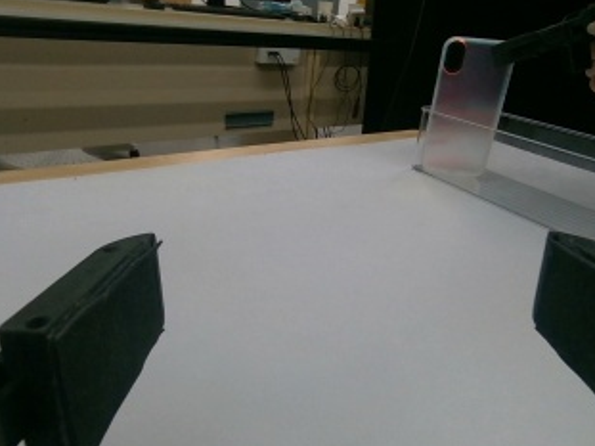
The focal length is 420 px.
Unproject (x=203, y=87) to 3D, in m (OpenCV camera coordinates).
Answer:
(-0.332, -0.481, 1.476)

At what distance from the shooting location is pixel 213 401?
18.5 centimetres

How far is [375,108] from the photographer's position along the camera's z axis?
57.83 inches

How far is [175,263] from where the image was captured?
0.924 ft

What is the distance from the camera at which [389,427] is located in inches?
7.06

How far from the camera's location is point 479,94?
43.6 cm

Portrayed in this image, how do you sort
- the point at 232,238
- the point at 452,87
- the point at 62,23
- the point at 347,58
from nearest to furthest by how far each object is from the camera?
the point at 232,238 → the point at 452,87 → the point at 62,23 → the point at 347,58

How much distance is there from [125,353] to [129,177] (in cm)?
36.0

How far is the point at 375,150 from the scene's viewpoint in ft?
1.84

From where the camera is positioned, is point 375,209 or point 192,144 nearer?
point 375,209

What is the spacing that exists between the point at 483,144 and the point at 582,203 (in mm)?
107

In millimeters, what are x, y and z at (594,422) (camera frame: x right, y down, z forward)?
(139, 93, 190)

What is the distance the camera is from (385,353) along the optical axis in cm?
22.1

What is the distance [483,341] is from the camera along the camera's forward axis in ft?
0.77

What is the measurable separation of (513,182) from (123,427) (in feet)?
1.28

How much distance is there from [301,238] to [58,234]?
0.18 metres

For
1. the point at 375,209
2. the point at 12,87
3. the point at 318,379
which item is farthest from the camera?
the point at 12,87

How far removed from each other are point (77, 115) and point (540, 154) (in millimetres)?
1327

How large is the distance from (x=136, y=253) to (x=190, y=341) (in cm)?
14.4

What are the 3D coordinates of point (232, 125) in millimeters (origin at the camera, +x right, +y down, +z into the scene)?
(-249, -374, 1599)

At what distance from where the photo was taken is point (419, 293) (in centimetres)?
27.3

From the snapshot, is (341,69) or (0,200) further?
(341,69)

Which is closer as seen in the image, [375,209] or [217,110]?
[375,209]
